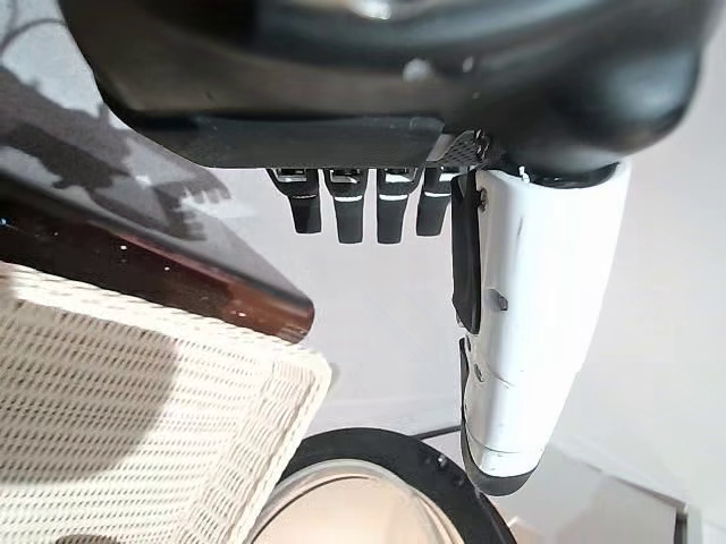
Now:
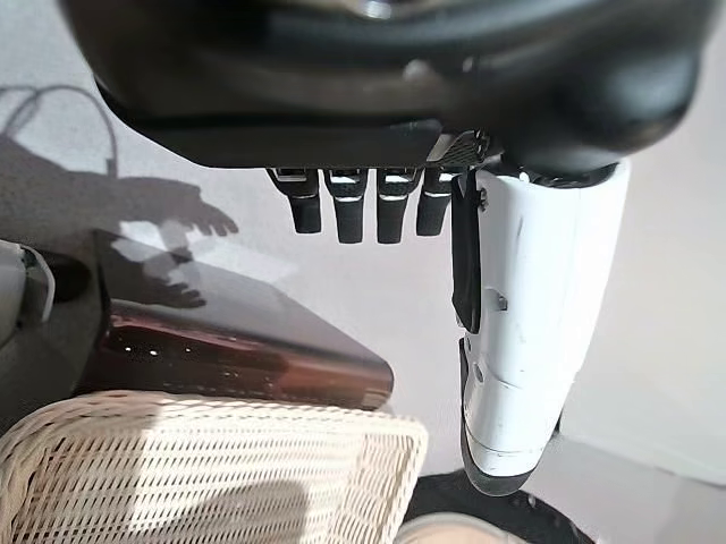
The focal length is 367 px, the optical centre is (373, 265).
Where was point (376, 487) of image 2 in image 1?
[273, 419]
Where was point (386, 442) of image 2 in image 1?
[291, 375]
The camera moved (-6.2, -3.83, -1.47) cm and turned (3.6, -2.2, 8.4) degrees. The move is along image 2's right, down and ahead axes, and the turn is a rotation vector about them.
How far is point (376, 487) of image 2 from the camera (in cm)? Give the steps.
In image 1: (273, 419)
Lens distortion: small
With the camera's turn undone = (273, 419) rotated by (-3.6, 2.2, -8.4) degrees = (311, 458)
Parallax in x = 311 − 376 = -65 px
Pixels from centre = 311 − 373 = -62 px
Depth = (focal length × move right − pixels from centre × move ahead) ÷ parallax = (367 × (-6.2) − (-62) × (-1.47)) ÷ (-65) = (-2275.4 − 91.14) ÷ (-65) = -2366.54 ÷ (-65) = 36.4 cm
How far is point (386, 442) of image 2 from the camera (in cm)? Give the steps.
In image 1: (291, 375)
Lens distortion: small
With the camera's turn undone = (291, 375) rotated by (-3.6, 2.2, -8.4) degrees = (323, 410)
Parallax in x = 323 − 386 = -63 px
Pixels from centre = 323 − 373 = -50 px
Depth = (focal length × move right − pixels from centre × move ahead) ÷ parallax = (367 × (-6.2) − (-50) × (-1.47)) ÷ (-63) = (-2275.4 − 73.5) ÷ (-63) = -2348.9 ÷ (-63) = 37.3 cm
